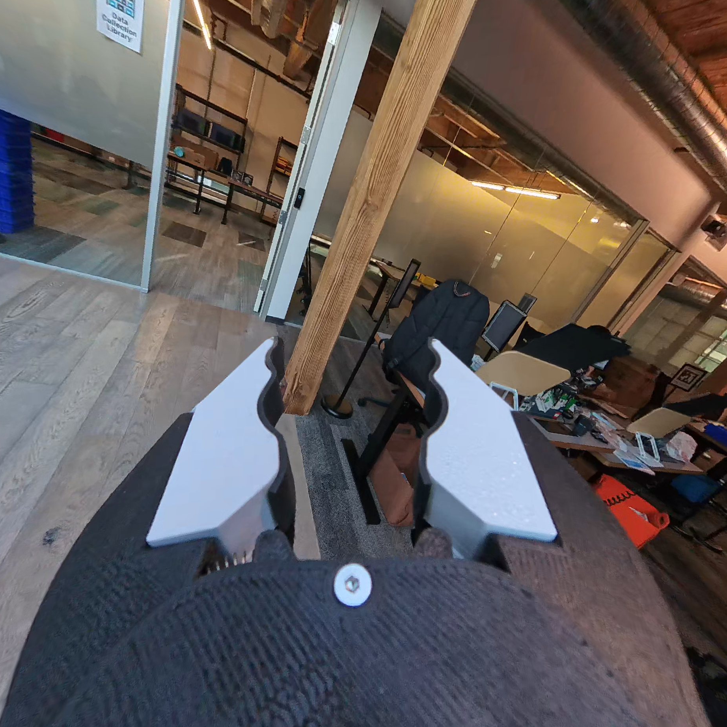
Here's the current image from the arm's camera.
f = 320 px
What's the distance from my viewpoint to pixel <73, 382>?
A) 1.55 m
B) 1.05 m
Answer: A) 1.55 m
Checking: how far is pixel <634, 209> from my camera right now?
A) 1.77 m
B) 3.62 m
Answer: B) 3.62 m
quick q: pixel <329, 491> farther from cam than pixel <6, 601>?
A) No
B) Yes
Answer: B) Yes
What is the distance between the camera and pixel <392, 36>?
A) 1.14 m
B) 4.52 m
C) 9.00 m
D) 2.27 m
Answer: D) 2.27 m
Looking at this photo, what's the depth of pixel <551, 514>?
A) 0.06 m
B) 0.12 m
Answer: A) 0.06 m
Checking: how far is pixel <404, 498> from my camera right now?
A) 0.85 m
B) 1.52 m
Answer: B) 1.52 m
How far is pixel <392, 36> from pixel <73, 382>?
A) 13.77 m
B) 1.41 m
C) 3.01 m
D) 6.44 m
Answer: C) 3.01 m
